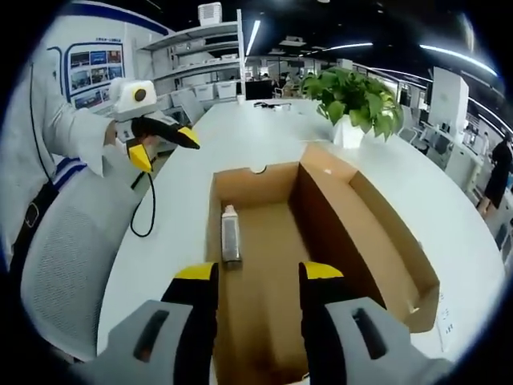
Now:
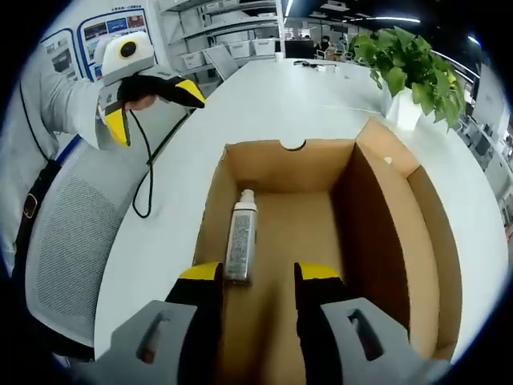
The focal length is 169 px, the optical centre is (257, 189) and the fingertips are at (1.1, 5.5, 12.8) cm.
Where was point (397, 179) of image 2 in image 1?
[339, 184]
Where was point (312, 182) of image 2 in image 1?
[274, 194]
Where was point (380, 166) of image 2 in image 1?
[321, 177]
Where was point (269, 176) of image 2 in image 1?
[244, 194]
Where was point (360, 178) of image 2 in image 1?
[307, 188]
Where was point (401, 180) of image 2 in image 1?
[343, 184]
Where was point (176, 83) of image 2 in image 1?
[178, 129]
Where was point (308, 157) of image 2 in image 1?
[269, 177]
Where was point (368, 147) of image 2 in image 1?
[309, 164]
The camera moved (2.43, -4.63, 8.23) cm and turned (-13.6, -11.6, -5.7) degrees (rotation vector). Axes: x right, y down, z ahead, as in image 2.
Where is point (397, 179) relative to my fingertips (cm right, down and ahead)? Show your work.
In image 1: (339, 184)
Lens distortion: too large to triangulate
Depth ≈ 16.7 cm
Right of the camera ≈ 18.4 cm
Down from the camera ≈ -1.4 cm
From the fingertips = (right, down, depth) − fingertips = (18.4, -1.4, 16.7) − (1.1, 5.5, 12.8) = (17.3, -6.9, 3.9) cm
Between the fingers? no
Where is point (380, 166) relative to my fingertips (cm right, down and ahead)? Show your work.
In image 1: (321, 177)
Lens distortion: too large to triangulate
Depth ≈ 15.4 cm
Right of the camera ≈ 13.9 cm
Down from the camera ≈ -2.7 cm
From the fingertips = (right, down, depth) − fingertips = (13.9, -2.7, 15.4) − (1.1, 5.5, 12.8) = (12.8, -8.2, 2.6) cm
Between the fingers? no
